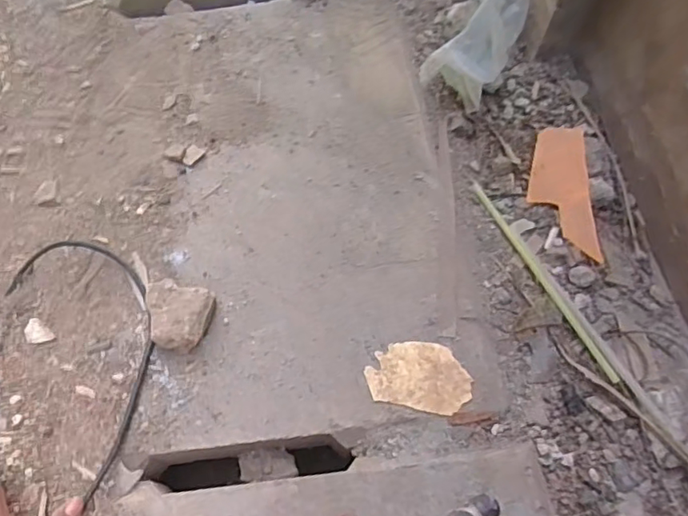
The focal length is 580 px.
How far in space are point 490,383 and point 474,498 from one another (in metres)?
0.111

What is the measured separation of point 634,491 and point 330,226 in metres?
0.369

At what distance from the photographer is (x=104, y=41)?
0.726 metres

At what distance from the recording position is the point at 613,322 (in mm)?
605

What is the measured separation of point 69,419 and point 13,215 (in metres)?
0.245

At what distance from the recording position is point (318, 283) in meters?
0.596

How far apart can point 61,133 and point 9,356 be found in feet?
0.916

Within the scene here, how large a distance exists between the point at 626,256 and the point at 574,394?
0.165 meters

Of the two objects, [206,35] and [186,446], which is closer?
[186,446]

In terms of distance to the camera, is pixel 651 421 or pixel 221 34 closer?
pixel 651 421

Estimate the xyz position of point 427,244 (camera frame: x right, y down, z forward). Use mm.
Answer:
(85, -14, 621)

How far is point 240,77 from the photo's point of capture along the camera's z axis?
2.333ft

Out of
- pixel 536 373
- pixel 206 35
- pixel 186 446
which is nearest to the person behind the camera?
pixel 186 446

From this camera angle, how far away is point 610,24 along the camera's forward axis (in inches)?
25.52

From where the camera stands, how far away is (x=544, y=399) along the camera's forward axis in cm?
56.6

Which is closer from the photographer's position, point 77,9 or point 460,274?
point 460,274

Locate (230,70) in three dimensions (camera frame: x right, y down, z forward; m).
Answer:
(-0.144, -0.237, 0.715)

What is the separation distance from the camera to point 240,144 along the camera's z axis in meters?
0.669

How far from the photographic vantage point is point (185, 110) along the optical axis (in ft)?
2.241

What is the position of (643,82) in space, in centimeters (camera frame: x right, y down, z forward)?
(29.2, -17.4, 61.1)

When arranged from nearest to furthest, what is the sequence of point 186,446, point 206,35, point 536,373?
point 186,446, point 536,373, point 206,35

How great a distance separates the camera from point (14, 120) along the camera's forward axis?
0.666 m

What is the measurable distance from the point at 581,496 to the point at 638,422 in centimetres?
8.6
